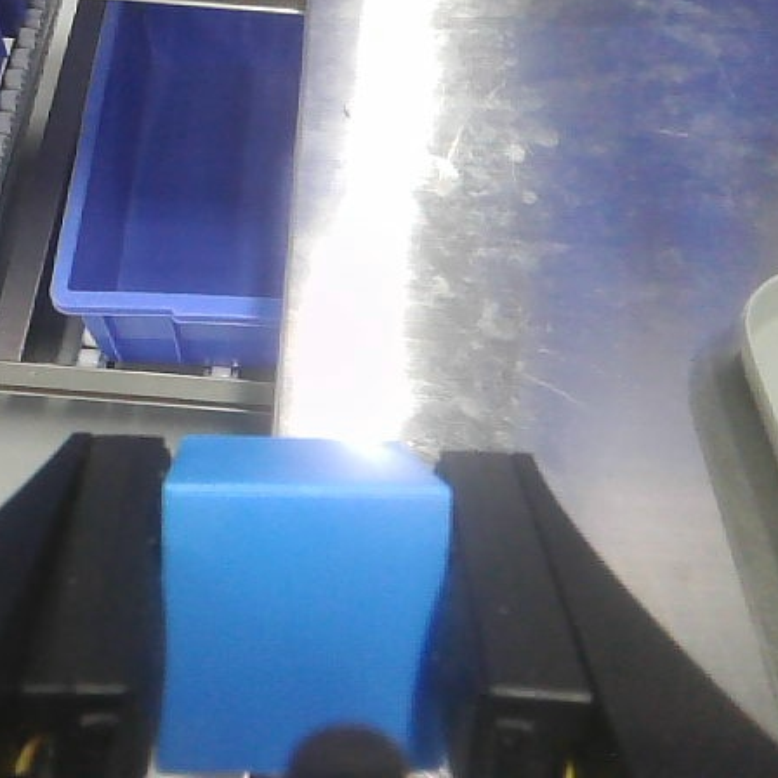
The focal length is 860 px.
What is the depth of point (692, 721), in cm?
6.8
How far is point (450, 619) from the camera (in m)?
0.092
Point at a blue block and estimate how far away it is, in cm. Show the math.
Pixel: (308, 544)
Opposite edges: (301, 741), (308, 441)
Apparent size = sqrt((308 - 301)^2 + (741 - 441)^2) = 300 px
True size: about 3.5 cm
Depth = focal length * true size / apparent size = 860 * 3.5 / 300 = 10.0 cm
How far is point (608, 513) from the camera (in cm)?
26.3
